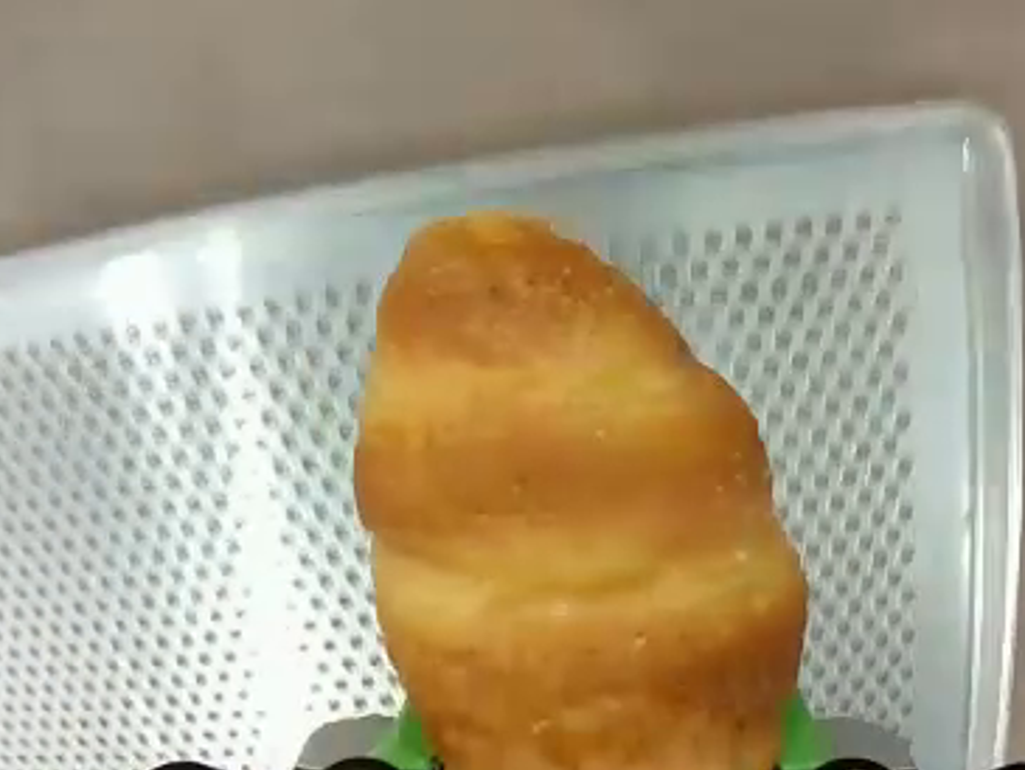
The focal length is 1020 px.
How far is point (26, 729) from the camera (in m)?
0.29
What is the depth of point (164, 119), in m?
0.24
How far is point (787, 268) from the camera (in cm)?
25.8
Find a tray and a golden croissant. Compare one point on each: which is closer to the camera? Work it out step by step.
Tray: at (68, 518), depth ≈ 26.7 cm
Golden croissant: at (577, 552), depth ≈ 9.5 cm
Comparison: 9.5 < 26.7
Closer: golden croissant
